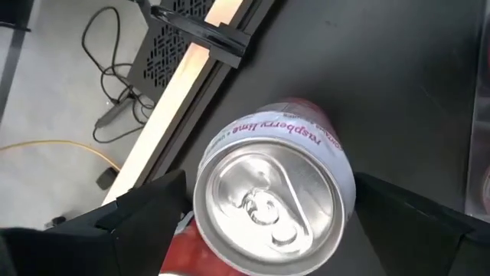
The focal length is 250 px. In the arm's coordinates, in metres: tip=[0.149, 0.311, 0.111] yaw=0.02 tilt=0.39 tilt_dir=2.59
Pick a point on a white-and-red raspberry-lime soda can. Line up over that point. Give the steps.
White-and-red raspberry-lime soda can: at (269, 195)
Spot straight below the gripper: (270, 183)
Offset right in the image ≈ 0.006 m
Offset up in the image ≈ 0.004 m
Image right, in the arm's axes = (cos(yaw), sin(yaw)) = (cos(0.02), sin(0.02)) = (1.000, 0.020)
Image up, in the arm's axes = (-sin(yaw), cos(yaw)) = (-0.020, 1.000)
Move = offset right × image right + offset up × image up = 0.006 × (1.000, 0.020) + 0.004 × (-0.020, 1.000) = (0.006, 0.004) m
Target = tip + move = (0.149, 0.311) + (0.006, 0.004) = (0.155, 0.315) m
Distance to move = √(0.006² + 0.004²) = 0.007 m
Lined up before the move (within 0.02 m)? 0.007 < 0.02, so yes
